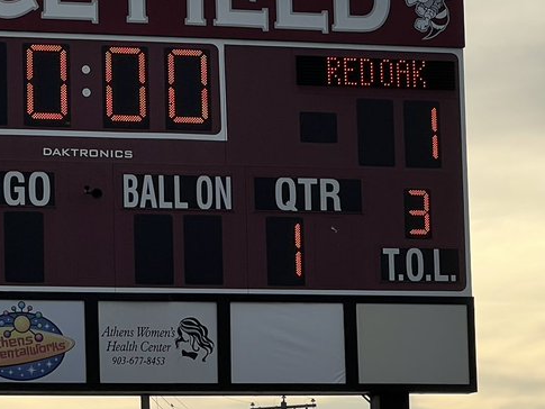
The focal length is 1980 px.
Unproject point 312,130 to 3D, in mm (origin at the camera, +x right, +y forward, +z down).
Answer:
(564, 27744, -1029)

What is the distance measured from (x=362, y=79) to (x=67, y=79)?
13.9ft

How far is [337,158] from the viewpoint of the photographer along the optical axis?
27724mm

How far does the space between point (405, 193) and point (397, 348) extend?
219cm

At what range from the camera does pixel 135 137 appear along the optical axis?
26.9m

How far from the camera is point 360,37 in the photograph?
93.3 feet

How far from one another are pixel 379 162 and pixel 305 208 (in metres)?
1.32

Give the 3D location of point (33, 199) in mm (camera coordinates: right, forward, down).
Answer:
(-3202, 26379, -67)

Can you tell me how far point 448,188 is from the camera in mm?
28178

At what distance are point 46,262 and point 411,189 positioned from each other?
17.4ft

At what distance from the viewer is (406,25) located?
1134 inches

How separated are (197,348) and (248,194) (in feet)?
7.33

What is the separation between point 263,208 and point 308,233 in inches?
29.3

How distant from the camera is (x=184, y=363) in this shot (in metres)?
27.3

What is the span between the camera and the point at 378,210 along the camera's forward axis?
27786mm

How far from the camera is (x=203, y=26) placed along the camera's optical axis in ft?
90.3

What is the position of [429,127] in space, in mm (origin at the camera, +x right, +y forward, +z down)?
(2228, 28291, -1094)

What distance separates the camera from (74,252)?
26.5 metres
